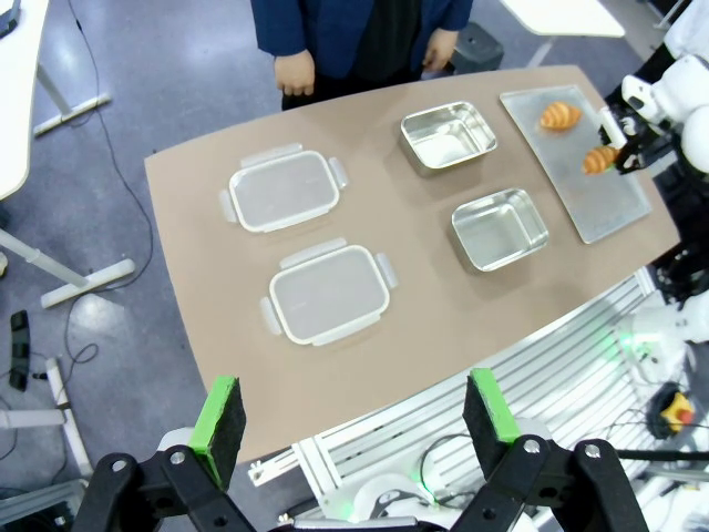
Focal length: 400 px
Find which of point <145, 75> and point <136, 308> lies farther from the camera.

point <145, 75>

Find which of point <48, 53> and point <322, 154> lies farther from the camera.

point <48, 53>

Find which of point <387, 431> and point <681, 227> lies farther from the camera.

point <681, 227>

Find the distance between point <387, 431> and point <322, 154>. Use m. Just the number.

0.6

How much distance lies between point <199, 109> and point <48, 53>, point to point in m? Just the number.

1.4

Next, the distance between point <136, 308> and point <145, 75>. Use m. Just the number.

1.3

